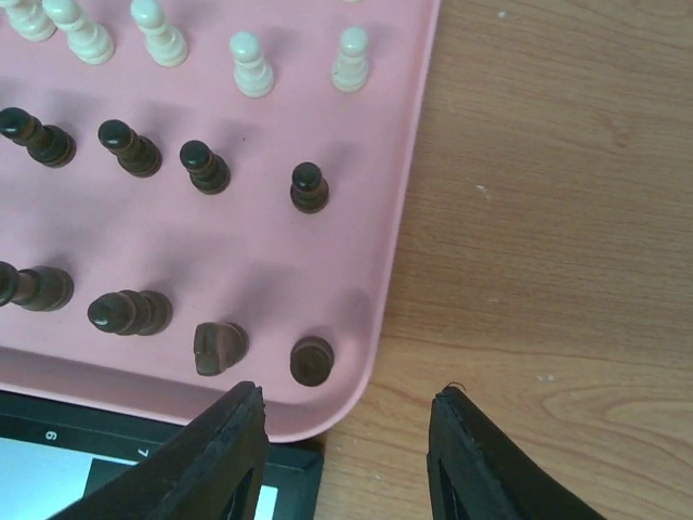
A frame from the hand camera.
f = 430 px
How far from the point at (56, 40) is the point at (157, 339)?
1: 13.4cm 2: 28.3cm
1: 13.4cm
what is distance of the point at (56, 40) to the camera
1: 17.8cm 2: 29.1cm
1: 17.8cm
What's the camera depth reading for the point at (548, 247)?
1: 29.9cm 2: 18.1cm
2: 18.1cm
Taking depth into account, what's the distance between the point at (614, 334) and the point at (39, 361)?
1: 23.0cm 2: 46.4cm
1: 23.0cm
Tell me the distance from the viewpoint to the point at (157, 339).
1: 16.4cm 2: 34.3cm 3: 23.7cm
1: 16.4cm
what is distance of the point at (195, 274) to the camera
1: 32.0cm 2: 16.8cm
2: 16.8cm
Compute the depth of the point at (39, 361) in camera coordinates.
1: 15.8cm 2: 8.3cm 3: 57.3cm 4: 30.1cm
1: 15.8cm
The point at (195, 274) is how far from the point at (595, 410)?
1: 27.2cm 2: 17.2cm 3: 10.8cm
2: 17.2cm
